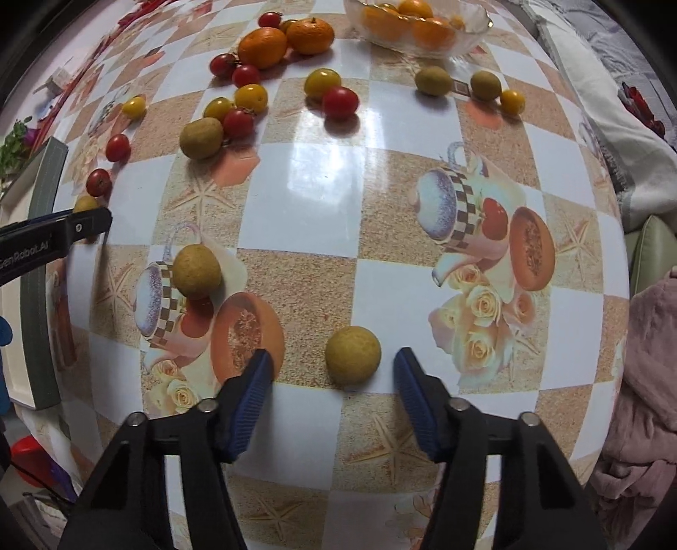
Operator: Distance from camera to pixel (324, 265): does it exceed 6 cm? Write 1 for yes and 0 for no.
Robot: 1
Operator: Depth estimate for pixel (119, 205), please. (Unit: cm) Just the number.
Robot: 13.6
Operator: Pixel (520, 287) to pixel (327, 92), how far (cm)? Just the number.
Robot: 16.0
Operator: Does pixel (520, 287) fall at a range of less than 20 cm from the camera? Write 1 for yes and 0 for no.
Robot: 1
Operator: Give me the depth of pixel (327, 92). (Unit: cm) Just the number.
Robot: 12.1
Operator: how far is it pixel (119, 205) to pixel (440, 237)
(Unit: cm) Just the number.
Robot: 21.7
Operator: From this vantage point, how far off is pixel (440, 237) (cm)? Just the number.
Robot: 12.7
